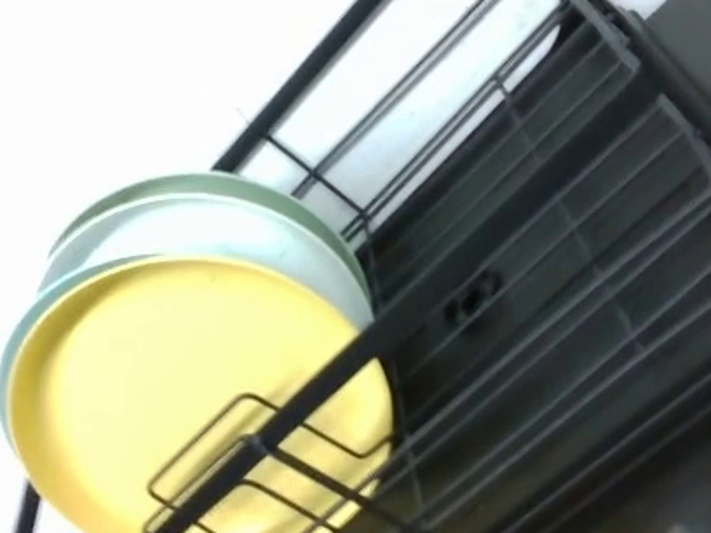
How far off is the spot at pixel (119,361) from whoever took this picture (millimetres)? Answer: 519mm
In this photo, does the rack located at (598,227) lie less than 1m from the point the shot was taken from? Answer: yes
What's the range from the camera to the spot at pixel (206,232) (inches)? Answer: 20.0in
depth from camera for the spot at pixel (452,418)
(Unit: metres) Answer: 0.561m
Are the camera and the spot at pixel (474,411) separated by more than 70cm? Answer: no
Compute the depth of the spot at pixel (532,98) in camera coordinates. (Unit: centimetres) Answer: 69.7cm
